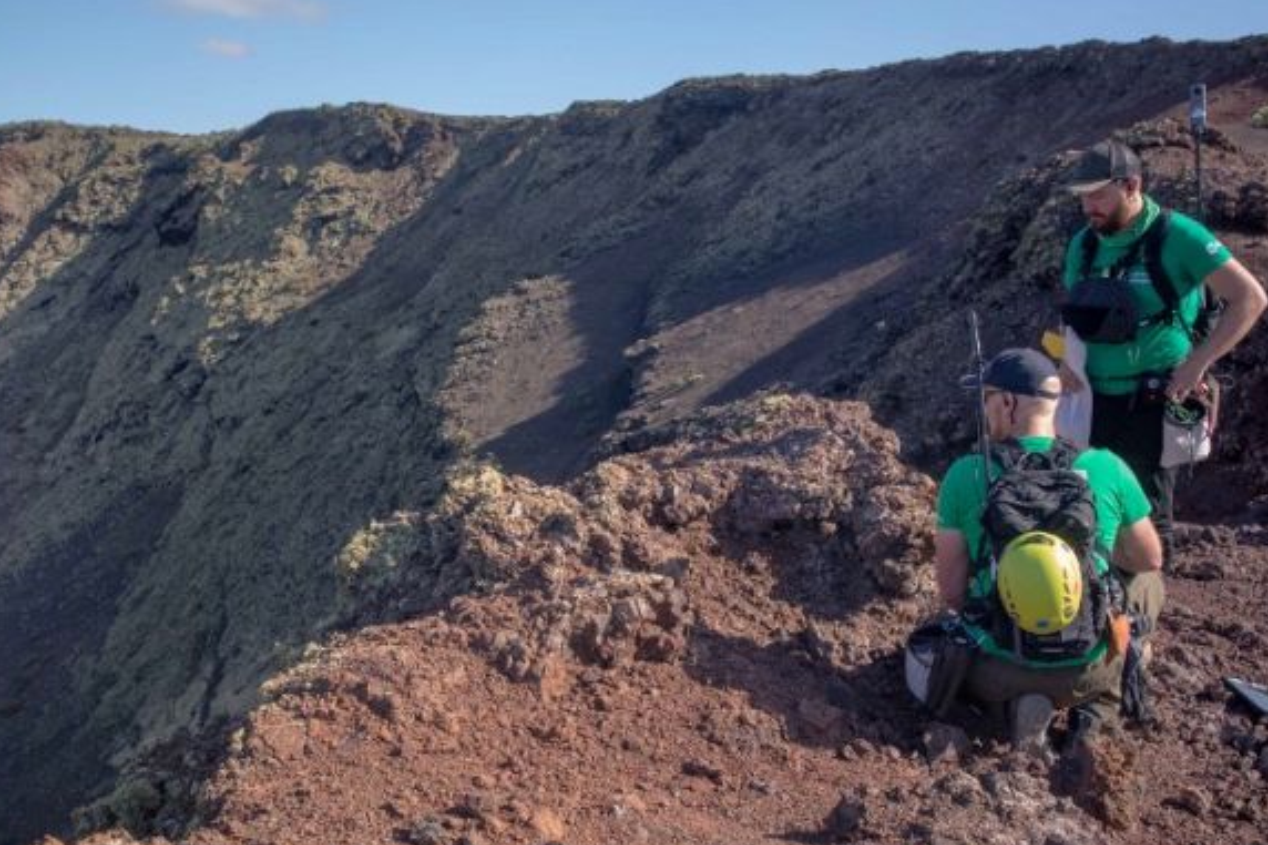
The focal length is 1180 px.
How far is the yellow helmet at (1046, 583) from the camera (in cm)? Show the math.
Edge pixels: (1040, 530), (1039, 636)
True size ≈ 29.6 cm
Apparent size = √((1040 - 1039)² + (636 - 530)²) = 106 px
Depth = focal length × true size / apparent size = 1180 × 29.6 / 106 = 329.5 cm
